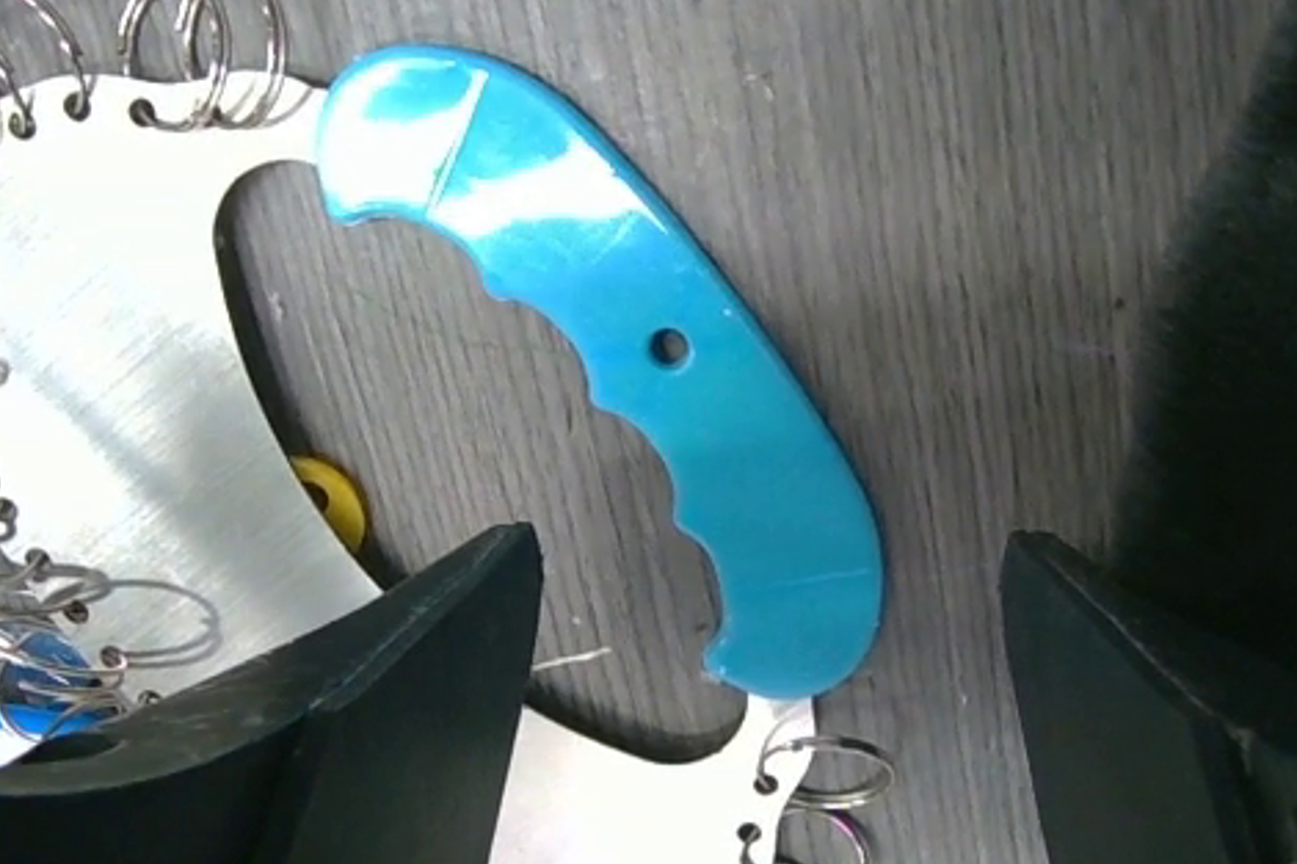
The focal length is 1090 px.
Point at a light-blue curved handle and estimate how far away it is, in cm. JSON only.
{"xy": [633, 371], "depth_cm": 16.1}
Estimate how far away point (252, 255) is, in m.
0.166
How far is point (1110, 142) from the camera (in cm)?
15.2
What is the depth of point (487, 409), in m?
0.170
